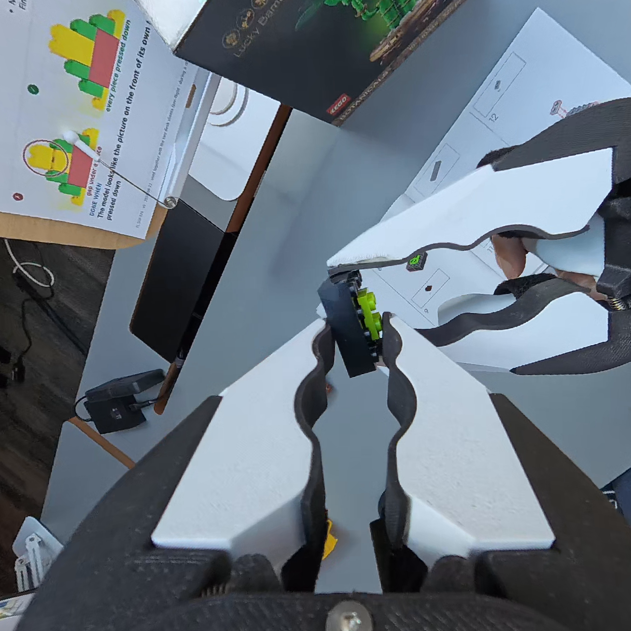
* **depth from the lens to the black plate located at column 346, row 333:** 13 cm
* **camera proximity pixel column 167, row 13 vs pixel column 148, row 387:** pixel column 167, row 13
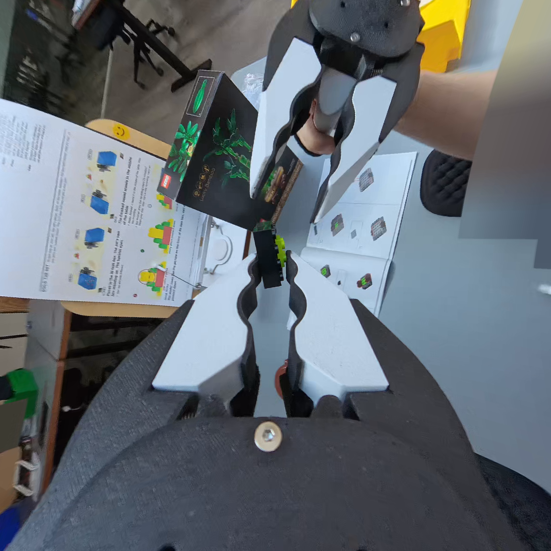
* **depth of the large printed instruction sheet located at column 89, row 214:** 39 cm
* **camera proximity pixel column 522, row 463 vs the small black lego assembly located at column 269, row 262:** the small black lego assembly located at column 269, row 262
